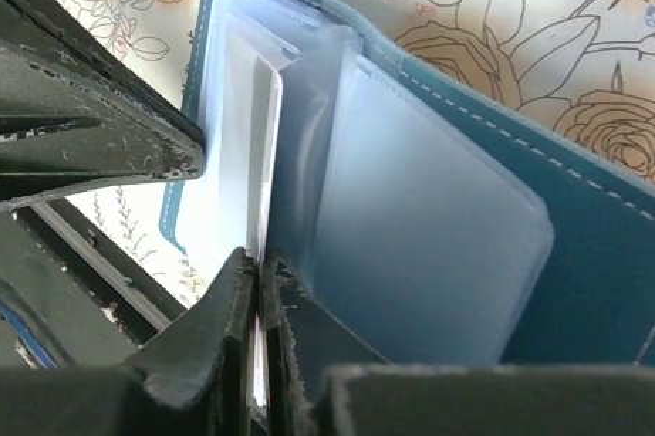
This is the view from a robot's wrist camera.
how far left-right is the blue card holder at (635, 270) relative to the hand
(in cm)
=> right 6.4 centimeters
